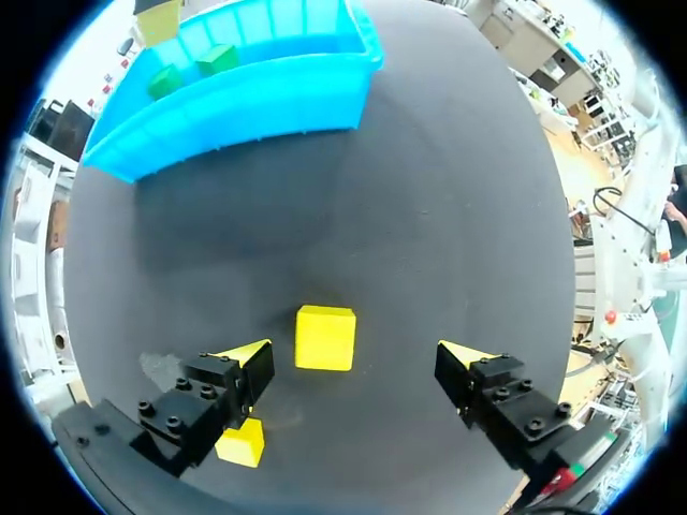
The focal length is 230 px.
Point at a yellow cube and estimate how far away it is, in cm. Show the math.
Location: (325, 338)
Edges: (295, 336), (354, 340)
Apparent size = √((354 − 295)² + (340 − 336)²) = 59 px
Real size ≈ 3.0 cm
Distance = focal length × real size / apparent size = 230 × 3.0 / 59 = 11.7 cm
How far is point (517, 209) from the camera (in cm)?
16.2
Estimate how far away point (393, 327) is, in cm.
14.4
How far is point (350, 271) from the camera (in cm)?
14.4
